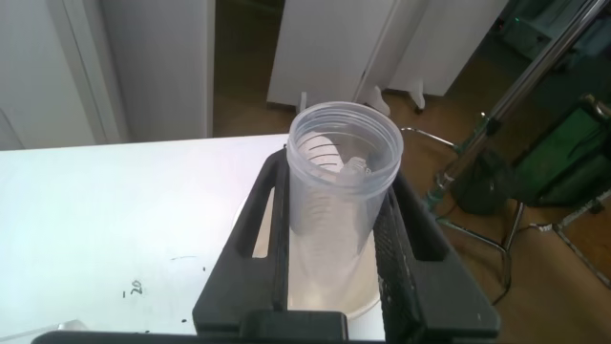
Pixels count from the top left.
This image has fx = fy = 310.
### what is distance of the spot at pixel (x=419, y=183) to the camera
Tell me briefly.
Relative to the camera, the spot at pixel (x=419, y=183) sits at a depth of 1326 millimetres.

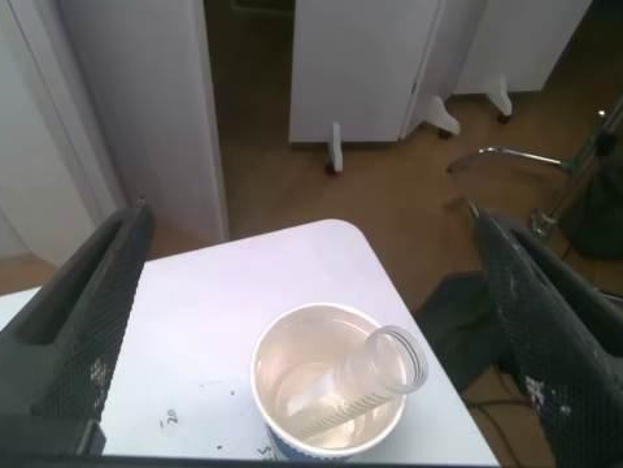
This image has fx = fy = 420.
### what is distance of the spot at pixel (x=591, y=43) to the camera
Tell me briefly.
Relative to the camera, the spot at pixel (x=591, y=43) sits at a depth of 2123 millimetres.

